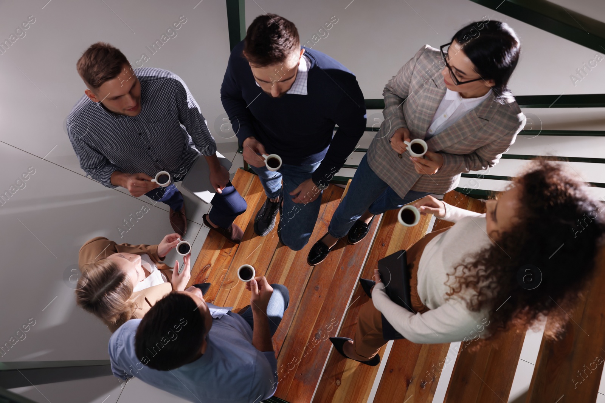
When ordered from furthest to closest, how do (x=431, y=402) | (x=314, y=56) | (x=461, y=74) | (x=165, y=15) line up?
1. (x=165, y=15)
2. (x=431, y=402)
3. (x=314, y=56)
4. (x=461, y=74)

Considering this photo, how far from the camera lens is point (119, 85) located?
154cm

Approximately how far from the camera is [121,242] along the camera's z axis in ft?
8.62

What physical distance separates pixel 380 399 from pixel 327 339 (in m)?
0.51

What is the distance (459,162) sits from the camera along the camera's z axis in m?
1.59

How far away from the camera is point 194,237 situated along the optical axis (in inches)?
111

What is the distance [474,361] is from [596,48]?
1.75m

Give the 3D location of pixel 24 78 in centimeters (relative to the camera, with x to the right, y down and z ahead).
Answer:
(-212, -94, 246)

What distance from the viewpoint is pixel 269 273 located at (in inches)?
103

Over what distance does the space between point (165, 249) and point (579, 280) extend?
2060mm

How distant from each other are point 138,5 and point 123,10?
13 centimetres

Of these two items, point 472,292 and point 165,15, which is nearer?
point 472,292

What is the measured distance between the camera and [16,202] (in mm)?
2186

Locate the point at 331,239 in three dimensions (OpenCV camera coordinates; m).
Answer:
(0.22, 0.29, 2.47)

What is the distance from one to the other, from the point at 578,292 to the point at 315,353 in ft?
5.51

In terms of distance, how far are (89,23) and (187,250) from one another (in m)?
2.08

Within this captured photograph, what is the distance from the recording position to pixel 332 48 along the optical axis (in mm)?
3562

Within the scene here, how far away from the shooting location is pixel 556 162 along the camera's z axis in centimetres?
118

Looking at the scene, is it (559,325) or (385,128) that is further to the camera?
(385,128)

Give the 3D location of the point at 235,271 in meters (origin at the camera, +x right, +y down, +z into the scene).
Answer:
(-0.55, 0.58, 2.67)

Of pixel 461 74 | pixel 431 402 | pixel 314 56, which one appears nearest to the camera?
pixel 461 74

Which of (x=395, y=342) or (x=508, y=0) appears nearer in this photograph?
(x=508, y=0)

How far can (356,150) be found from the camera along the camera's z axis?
8.23 feet
